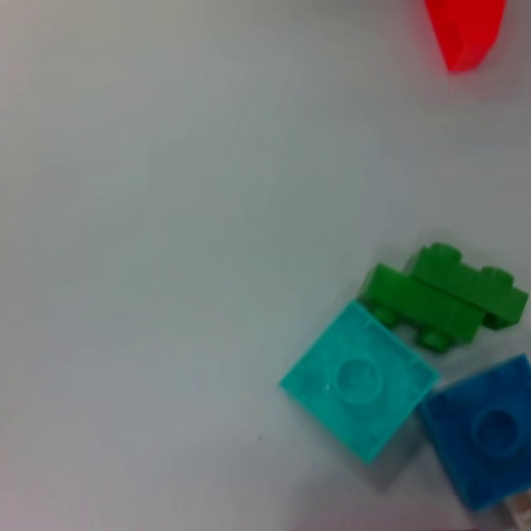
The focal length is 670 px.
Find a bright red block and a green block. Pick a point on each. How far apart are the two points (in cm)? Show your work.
Bright red block: pixel (467, 24), depth ~ 19.5 cm
Green block: pixel (487, 288), depth ~ 18.4 cm
Gap in the image plane ~ 7.6 cm
Depth gap = 19.5 - 18.4 = 1.1 cm
Straight-line distance = sqrt(gap in the image plane**2 + depth gap**2) = sqrt(7.6**2 + 1.1**2) = 7.7 cm
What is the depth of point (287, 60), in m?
0.212
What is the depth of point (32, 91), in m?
0.210
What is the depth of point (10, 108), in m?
0.208
